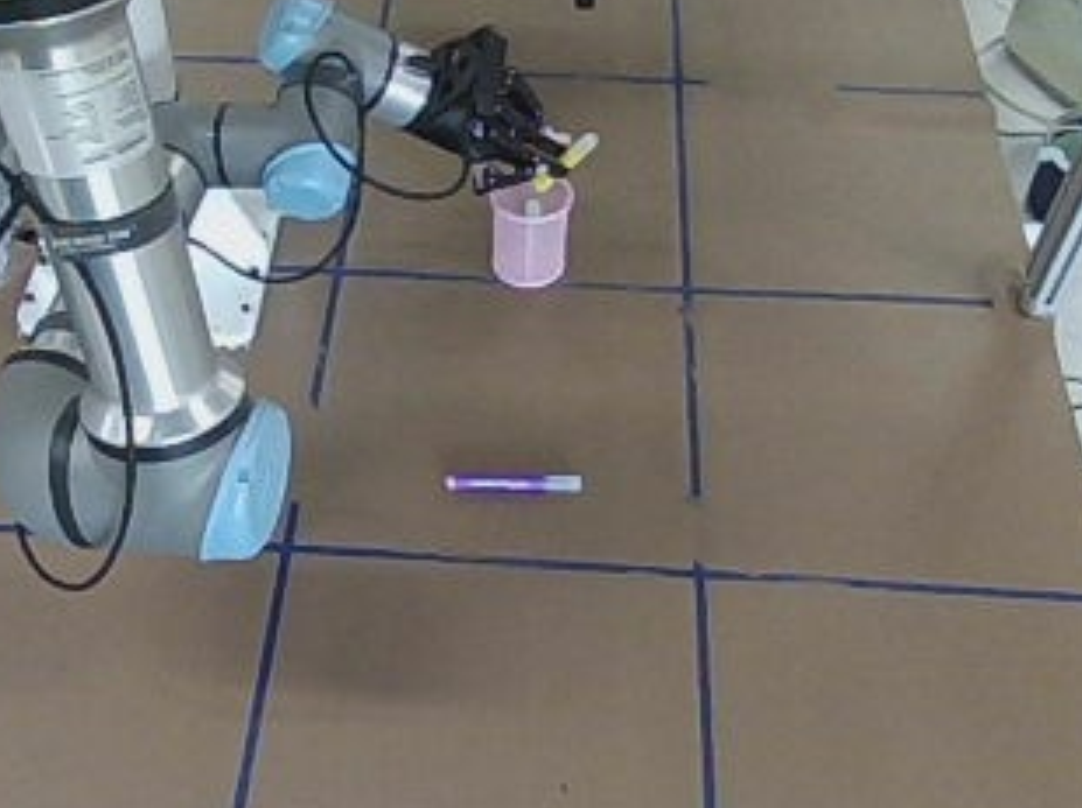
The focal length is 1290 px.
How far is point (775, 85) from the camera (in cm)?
170.2
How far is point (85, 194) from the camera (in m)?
0.75
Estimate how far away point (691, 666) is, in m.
1.18
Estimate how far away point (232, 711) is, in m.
1.15
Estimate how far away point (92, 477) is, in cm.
90.6
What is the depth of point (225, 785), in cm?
111.2
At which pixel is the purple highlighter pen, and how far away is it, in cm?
(463, 480), 129.3 cm
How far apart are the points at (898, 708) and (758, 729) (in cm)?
13.0
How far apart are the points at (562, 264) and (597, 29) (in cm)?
49.7
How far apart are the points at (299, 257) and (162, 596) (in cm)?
48.8
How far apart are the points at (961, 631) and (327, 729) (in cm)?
59.4
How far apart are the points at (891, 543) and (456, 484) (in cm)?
43.0
